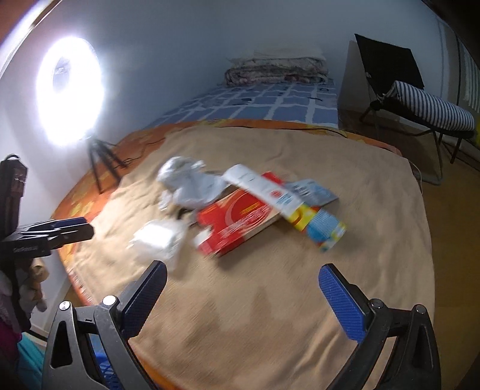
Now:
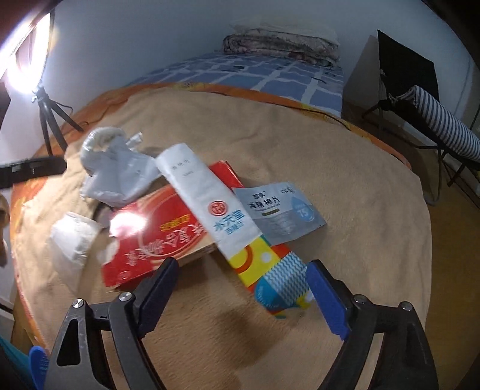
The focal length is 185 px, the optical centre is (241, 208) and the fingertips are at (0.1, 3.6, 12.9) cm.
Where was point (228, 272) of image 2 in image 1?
[285, 231]
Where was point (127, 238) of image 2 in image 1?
[217, 223]
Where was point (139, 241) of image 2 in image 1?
[227, 223]
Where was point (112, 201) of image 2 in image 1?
[196, 205]
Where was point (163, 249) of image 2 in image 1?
[246, 223]
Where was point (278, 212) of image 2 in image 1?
[309, 193]
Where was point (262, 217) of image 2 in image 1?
[301, 196]
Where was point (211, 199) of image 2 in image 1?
[271, 190]
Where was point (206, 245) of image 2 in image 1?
[273, 215]
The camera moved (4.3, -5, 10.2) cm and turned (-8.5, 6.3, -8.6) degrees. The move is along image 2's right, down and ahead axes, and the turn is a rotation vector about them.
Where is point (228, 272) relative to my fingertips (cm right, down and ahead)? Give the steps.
Same point in image 1: (285, 231)
Lens distortion: small
With the camera's turn undone = (285, 231) rotated by (8.5, -6.3, 8.6) degrees = (262, 208)
Disparity in y = 208 - 272 = -64 px
Pixels from centre = 208 - 208 = 0 px
Depth = (focal length · move down - pixels from centre · move ahead) / disparity = (185 · (-5) - 0 · 10.2) / (-64) = (-925 - 0) / (-64) = -925 / (-64) = 14.5 cm
Right of the camera ≈ -1.0 cm
Down from the camera ≈ 5.2 cm
From the fingertips = (right, down, depth) - fingertips = (-1.0, 5.2, 14.5) - (0.1, 3.6, 12.9) = (-1.1, 1.6, 1.6) cm
Between the fingers? no
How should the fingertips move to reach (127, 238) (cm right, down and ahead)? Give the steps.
Same point in image 1: (217, 223)
Lens distortion: too large to triangulate
Depth by eye ≈ 13.9 cm
Right of the camera ≈ -10.0 cm
Down from the camera ≈ 2.6 cm
From the fingertips = (right, down, depth) - fingertips = (-10.0, 2.6, 13.9) - (0.1, 3.6, 12.9) = (-10.1, -1.0, 1.0) cm
Between the fingers? no
